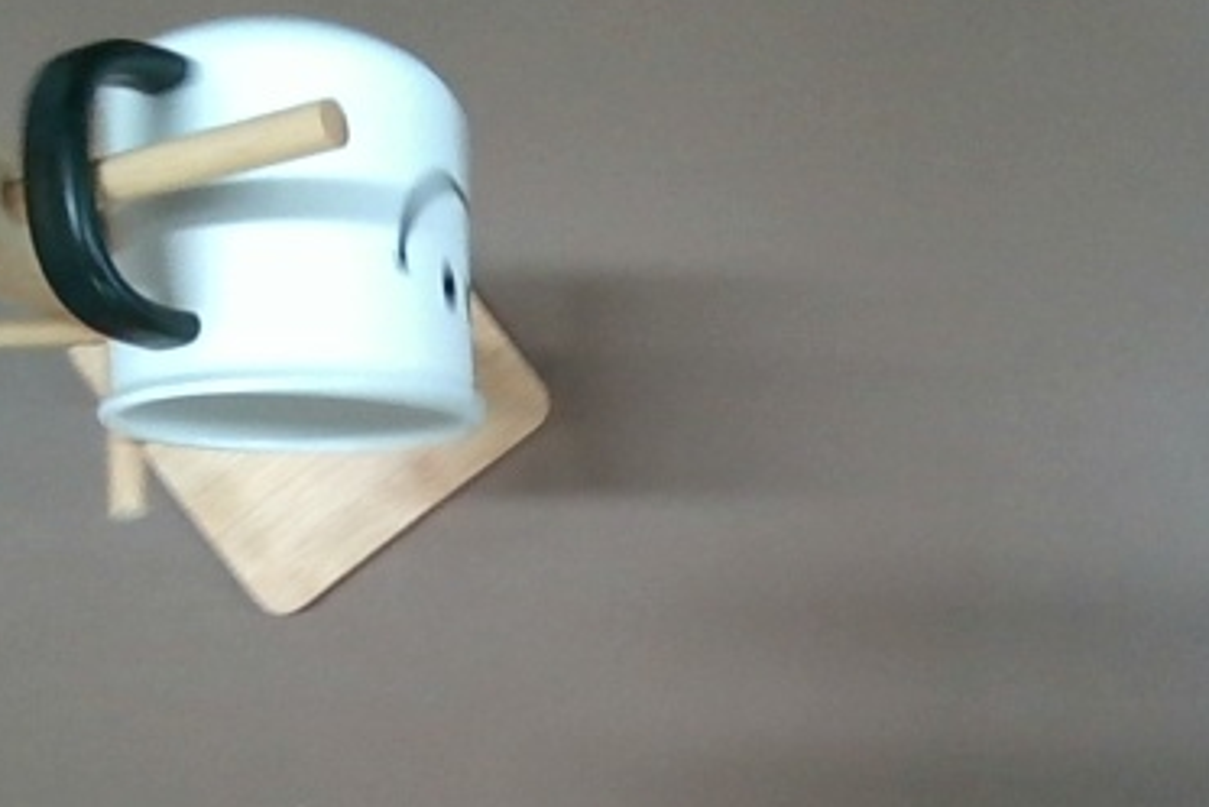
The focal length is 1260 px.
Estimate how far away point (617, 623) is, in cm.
57.7
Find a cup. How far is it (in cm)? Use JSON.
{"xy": [280, 306], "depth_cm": 27.6}
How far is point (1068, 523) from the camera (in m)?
0.571
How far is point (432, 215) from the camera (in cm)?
29.4
